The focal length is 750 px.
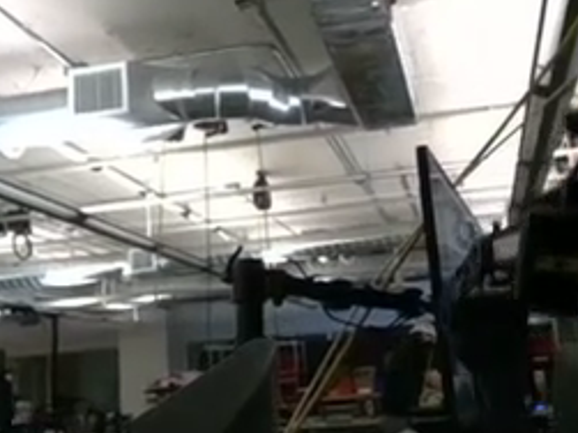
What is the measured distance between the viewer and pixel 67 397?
4772 mm

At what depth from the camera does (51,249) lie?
5215mm

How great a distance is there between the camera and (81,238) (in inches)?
204.57

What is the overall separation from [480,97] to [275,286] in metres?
3.219

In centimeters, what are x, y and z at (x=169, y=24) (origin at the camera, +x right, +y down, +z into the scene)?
(-52.7, -86.3, 344.3)

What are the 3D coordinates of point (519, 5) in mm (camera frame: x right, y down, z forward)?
(1027, -934, 3258)

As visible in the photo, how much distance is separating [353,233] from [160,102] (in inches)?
91.03

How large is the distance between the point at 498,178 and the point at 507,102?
65.2 centimetres

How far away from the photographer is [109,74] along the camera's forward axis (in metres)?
3.411

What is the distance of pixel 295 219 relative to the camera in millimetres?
5328

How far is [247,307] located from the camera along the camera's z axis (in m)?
1.101

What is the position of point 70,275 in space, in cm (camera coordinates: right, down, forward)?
(-144.6, 39.7, 511.4)

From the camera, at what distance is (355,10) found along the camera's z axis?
274.2cm

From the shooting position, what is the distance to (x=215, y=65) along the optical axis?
3386 millimetres

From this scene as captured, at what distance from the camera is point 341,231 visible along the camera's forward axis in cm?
532.5

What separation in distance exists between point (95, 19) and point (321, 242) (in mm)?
2468
